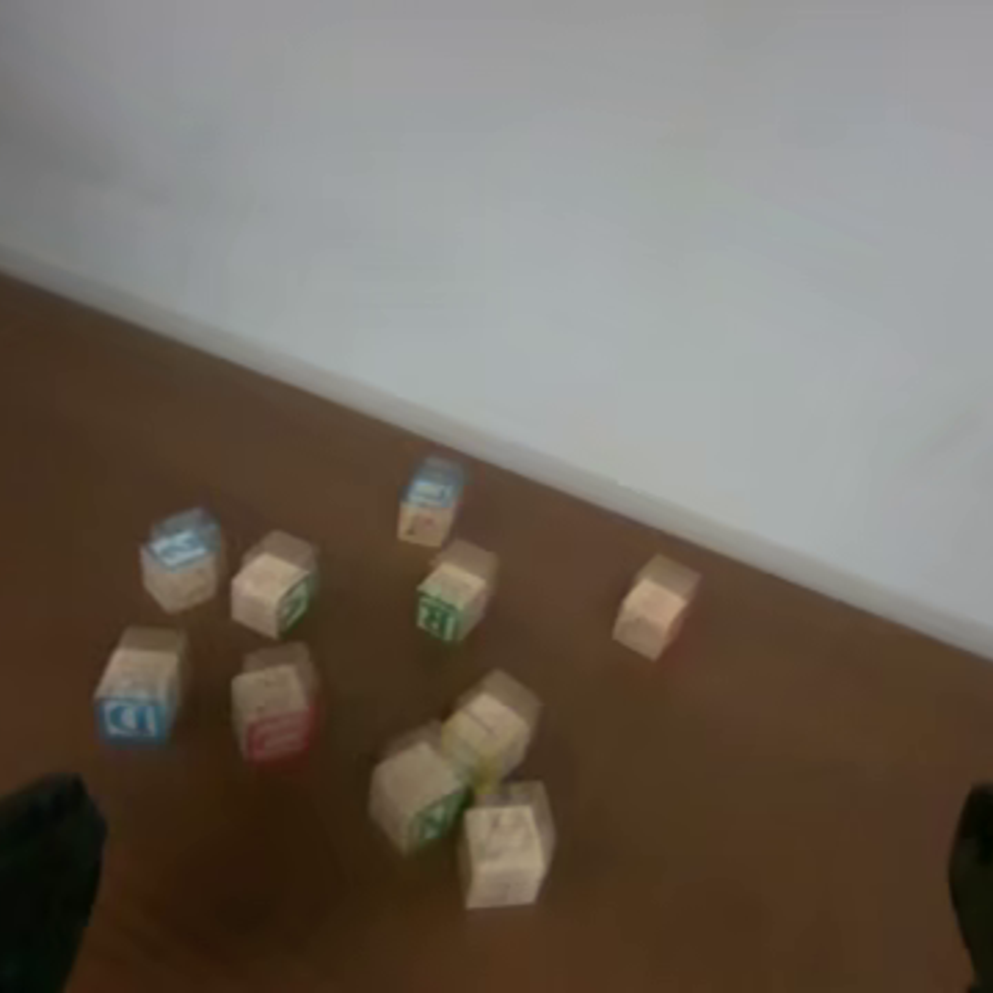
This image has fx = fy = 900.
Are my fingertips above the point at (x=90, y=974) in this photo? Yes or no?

Yes.

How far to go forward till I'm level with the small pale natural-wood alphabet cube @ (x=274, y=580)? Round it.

Around 14 in forward.

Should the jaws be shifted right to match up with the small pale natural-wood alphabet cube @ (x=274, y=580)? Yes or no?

No

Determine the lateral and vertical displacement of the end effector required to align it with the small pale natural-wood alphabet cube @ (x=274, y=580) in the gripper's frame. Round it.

The gripper should go 5 in left and 7 in down.

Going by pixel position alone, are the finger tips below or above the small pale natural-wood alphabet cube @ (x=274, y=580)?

In the picture, the finger tips are below the small pale natural-wood alphabet cube @ (x=274, y=580).

